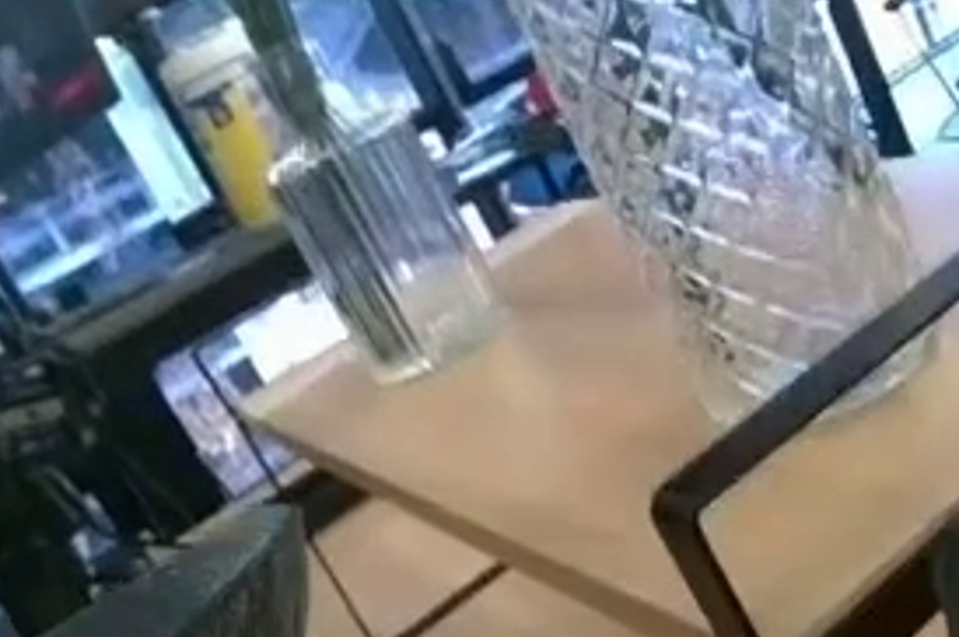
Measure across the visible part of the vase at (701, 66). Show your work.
Actual span ≈ 5.5 cm
Endpoints: (571, 129), (814, 12)
Span in pixels = sqrt((814 - 571)^2 + (129 - 12)^2) = 270 px
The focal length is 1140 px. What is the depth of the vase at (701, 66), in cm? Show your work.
Distance from the camera = focal length * actual span / span in pixels = 1140 * 5.5 / 270 = 23.2 cm
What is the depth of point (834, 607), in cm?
17.6
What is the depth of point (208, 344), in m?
1.31
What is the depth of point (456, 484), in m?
0.30
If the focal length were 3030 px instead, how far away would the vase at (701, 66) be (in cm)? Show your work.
Distance from the camera = focal length * actual span / span in pixels = 3030 * 5.5 / 270 = 61.7 cm
